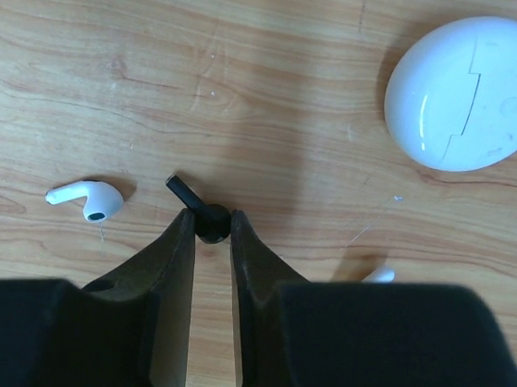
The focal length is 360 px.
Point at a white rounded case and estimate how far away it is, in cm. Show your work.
Location: (458, 91)
Edge pixels: (455, 21), (455, 172)
Apparent size = 172 − 21 = 151 px
True size ≈ 4.9 cm
Distance = focal length × true size / apparent size = 360 × 4.9 / 151 = 11.7 cm
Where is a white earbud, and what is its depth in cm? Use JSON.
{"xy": [91, 197], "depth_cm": 14.1}
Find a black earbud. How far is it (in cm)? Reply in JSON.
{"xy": [210, 223], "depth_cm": 14.5}
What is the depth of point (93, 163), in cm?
14.5
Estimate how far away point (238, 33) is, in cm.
12.3
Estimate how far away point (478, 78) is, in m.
0.11
